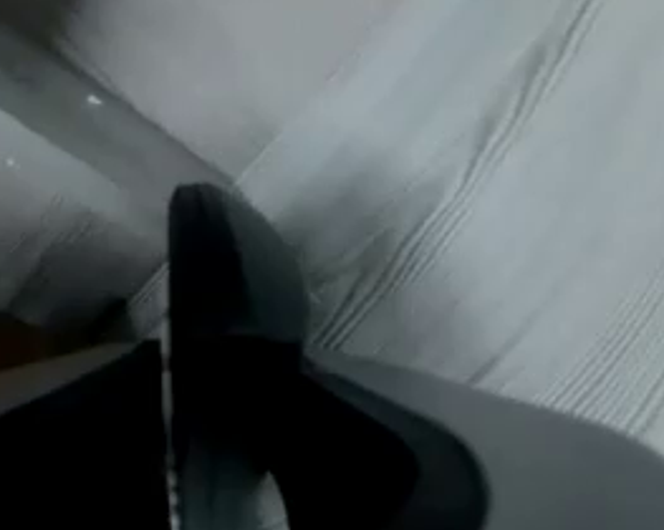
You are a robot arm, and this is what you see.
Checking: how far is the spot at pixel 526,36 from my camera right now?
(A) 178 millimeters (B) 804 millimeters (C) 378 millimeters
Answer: A
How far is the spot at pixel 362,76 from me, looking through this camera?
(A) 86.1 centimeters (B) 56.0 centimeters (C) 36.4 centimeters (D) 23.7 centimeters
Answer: D
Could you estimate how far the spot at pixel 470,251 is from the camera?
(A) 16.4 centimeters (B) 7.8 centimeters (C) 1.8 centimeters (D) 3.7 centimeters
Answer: A
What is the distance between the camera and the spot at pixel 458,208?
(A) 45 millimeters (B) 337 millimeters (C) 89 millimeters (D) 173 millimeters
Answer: D
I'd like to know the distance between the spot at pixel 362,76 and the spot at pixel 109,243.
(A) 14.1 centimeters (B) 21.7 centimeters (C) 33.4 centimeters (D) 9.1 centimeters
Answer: B
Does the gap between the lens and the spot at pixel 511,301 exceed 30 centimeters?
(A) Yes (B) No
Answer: B
